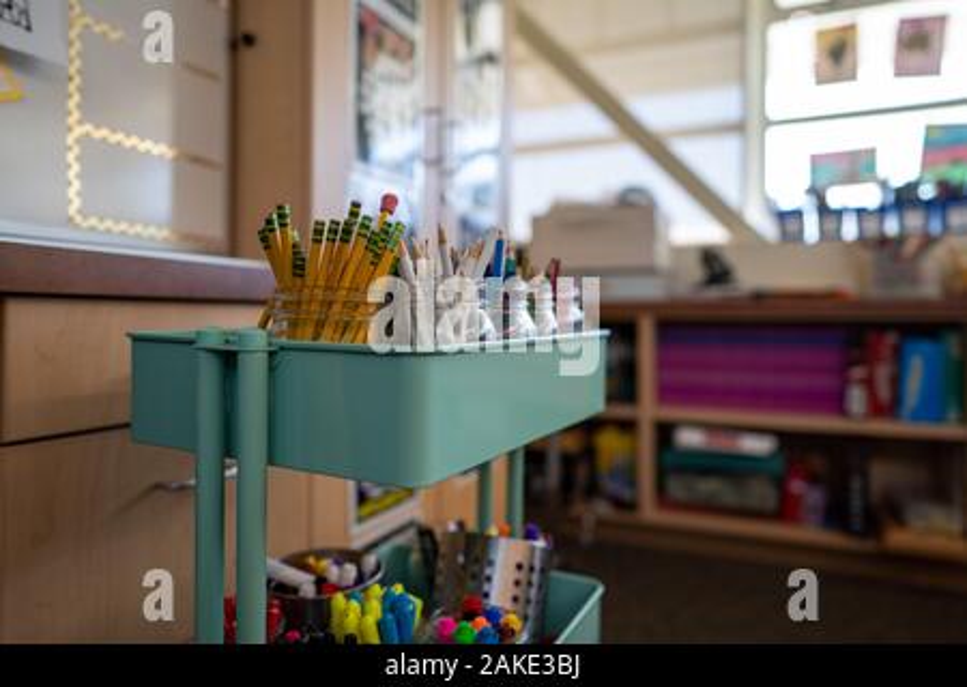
The bundle of pencils at (329, 271) — how wide is it in reality in metres?
Answer:
The real-world width of the bundle of pencils at (329, 271) is close to 0.127 m.
How far away does the yellow pencil at (372, 275) sit from the point where this was shot in metres?
Answer:
The yellow pencil at (372, 275) appears at a camera distance of 0.733 m.
Would you mind estimating how wide the cart leg at (252, 484) is in metres?
Answer:
The real-world width of the cart leg at (252, 484) is close to 0.022 m.
For my lab report, what is the width of the cart metal post at (209, 486) in metres?
Answer:
The span of the cart metal post at (209, 486) from edge to edge is 0.025 m.
